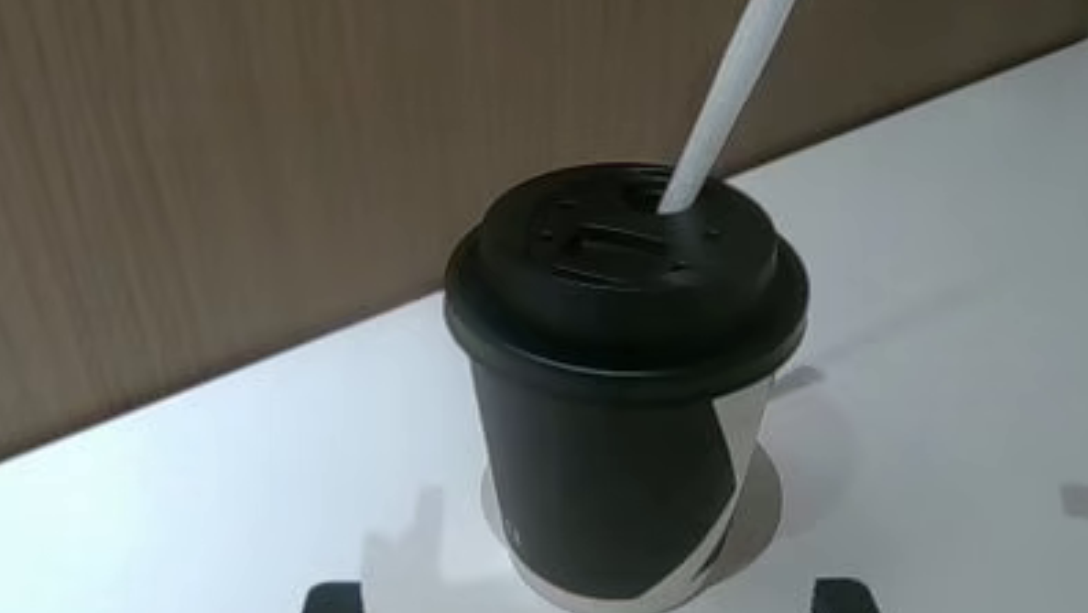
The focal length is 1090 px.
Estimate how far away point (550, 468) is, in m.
0.268
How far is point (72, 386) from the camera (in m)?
0.365
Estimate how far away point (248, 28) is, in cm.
34.2
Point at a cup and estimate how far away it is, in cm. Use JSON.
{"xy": [627, 331], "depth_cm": 24.3}
